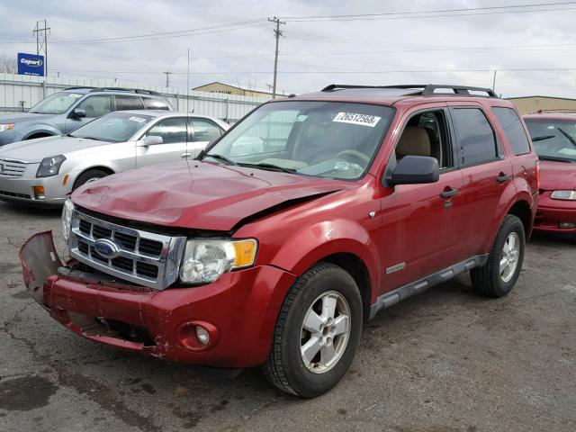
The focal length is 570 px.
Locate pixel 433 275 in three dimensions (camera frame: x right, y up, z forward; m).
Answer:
(1.09, -0.45, 4.27)

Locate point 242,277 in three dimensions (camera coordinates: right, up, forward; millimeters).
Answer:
(-224, -304, 2793)

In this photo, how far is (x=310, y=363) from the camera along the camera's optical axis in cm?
319

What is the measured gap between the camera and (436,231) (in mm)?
4105

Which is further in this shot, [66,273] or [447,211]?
[447,211]

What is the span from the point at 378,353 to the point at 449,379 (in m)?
0.53

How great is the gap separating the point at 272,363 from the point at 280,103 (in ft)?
7.82

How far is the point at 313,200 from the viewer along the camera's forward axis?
3230 millimetres

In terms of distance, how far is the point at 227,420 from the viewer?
3000 mm

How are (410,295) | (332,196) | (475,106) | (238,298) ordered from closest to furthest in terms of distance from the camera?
(238,298) → (332,196) → (410,295) → (475,106)

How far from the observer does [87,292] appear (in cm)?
298

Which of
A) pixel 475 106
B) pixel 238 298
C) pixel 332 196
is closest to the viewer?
pixel 238 298

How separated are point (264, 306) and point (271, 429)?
0.66 m

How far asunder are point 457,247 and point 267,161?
5.45 ft

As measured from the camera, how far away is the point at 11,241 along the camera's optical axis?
643 cm

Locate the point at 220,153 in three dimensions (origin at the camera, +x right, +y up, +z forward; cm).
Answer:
(-52, 49, 443)

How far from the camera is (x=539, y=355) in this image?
4043 millimetres

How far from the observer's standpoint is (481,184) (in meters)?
4.56

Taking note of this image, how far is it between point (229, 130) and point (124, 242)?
1974 mm

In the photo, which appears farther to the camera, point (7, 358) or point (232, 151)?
point (232, 151)

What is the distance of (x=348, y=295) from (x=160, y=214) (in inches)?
46.7

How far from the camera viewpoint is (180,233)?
9.39 ft
